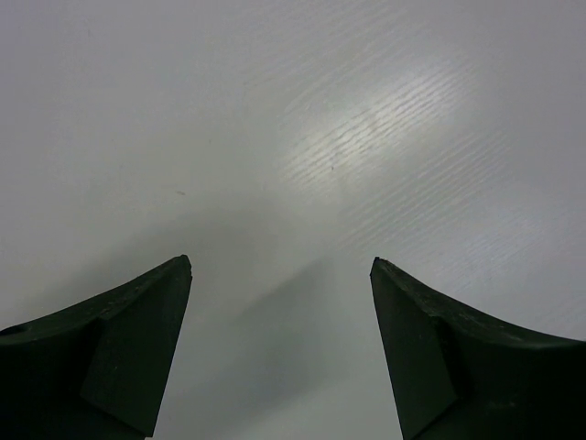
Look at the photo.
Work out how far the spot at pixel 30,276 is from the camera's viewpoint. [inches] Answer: 7.8 inches
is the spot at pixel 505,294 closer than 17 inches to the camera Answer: yes
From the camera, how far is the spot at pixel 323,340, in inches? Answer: 8.4 inches
